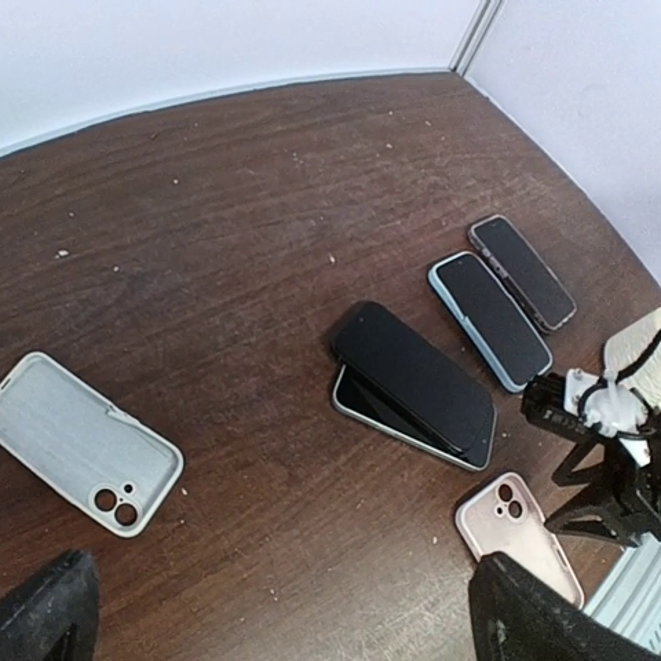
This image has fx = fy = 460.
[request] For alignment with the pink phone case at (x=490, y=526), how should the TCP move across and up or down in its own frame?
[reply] The gripper should go 6.7 in right and 7.5 in down.
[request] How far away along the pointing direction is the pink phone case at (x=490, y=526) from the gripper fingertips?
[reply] Roughly 7.3 in.
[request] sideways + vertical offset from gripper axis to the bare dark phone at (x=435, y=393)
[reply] Aligning the claw with the bare dark phone at (x=435, y=393) in the tool frame takes 5.0 in right and 4.1 in down.
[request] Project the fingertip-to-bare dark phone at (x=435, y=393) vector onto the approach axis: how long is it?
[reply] Estimated 10.4 in.
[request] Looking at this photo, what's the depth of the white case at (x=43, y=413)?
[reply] 12.3 in or so.
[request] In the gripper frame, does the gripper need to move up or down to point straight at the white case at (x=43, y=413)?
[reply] In the gripper frame, pointing straight at the white case at (x=43, y=413) requires the gripper to move down.
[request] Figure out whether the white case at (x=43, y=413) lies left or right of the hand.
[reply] Left for the white case at (x=43, y=413).
